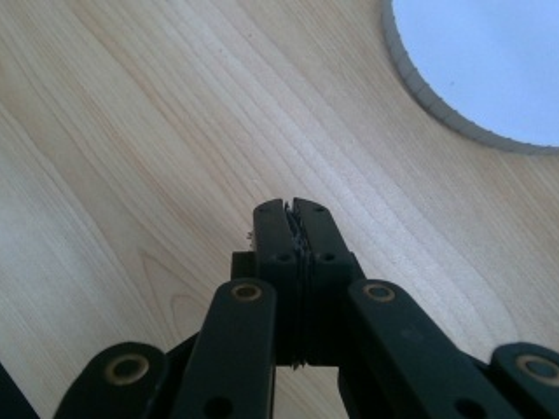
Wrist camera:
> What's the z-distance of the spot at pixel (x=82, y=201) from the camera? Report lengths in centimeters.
20.6 centimeters
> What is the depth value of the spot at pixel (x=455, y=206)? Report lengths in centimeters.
21.1 centimeters
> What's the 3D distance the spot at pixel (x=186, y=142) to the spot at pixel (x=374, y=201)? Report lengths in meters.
0.109 meters
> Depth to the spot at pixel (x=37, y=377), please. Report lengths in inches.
7.8 inches
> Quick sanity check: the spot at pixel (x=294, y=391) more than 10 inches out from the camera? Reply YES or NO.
NO
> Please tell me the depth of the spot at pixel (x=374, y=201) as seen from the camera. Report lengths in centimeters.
21.0 centimeters
